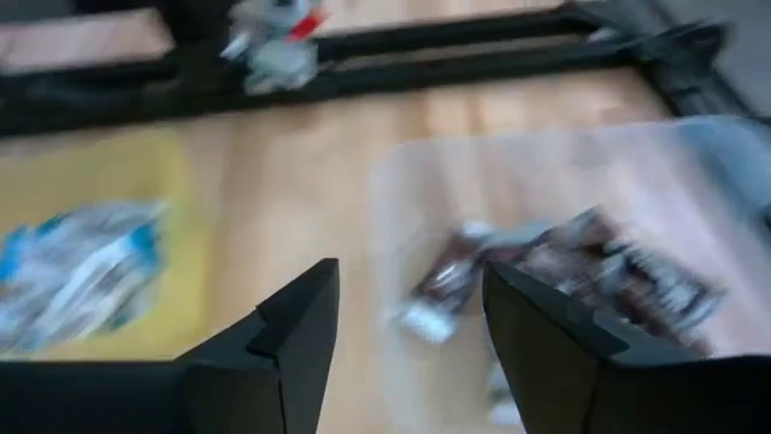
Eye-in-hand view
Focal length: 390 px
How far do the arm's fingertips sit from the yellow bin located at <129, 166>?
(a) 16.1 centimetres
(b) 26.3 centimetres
b
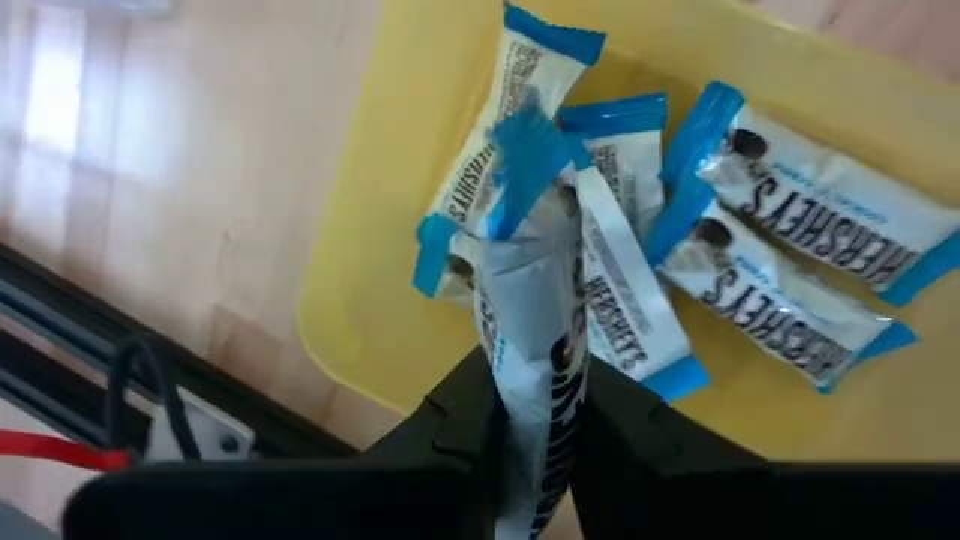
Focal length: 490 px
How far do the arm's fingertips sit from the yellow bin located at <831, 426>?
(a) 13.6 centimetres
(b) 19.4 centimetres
a
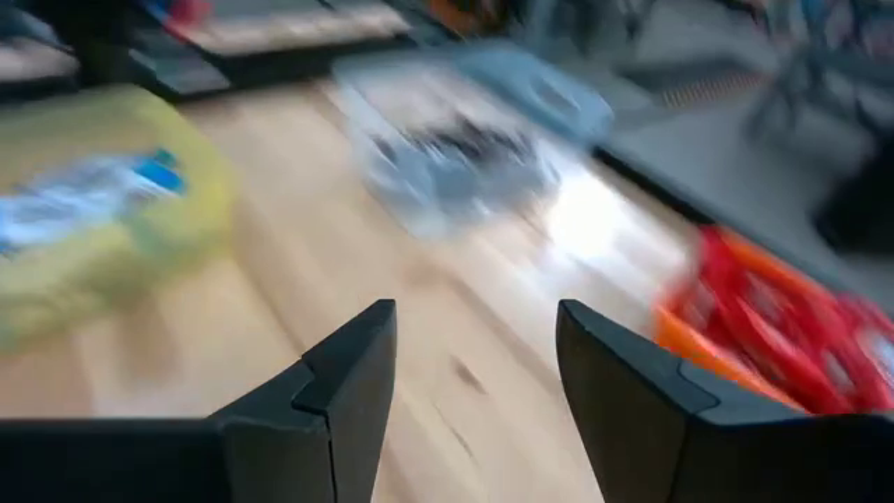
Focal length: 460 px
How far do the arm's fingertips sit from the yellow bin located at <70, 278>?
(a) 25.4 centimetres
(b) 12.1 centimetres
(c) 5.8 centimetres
a
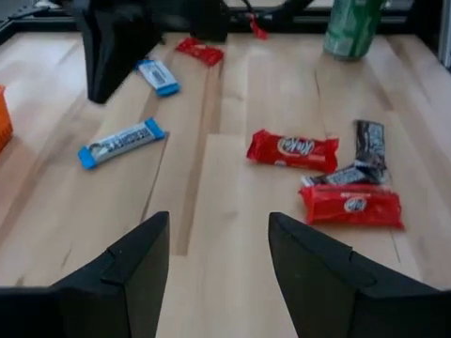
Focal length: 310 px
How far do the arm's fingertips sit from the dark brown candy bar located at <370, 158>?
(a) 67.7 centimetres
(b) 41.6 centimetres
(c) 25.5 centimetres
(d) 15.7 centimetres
c
